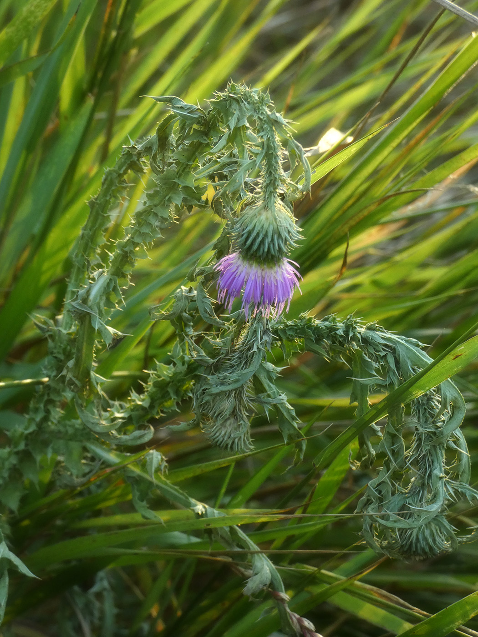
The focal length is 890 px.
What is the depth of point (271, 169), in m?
0.269
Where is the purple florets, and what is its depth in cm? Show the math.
Location: (256, 284)
Edges: (218, 278), (297, 287)
Span in pixels = √((297 − 218)² + (287 − 278)²) = 80 px
Physical span ≈ 2.5 cm
Depth = focal length × physical span / span in pixels = 890 × 2.5 / 80 = 27.8 cm
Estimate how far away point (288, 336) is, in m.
0.299
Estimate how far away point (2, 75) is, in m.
0.358
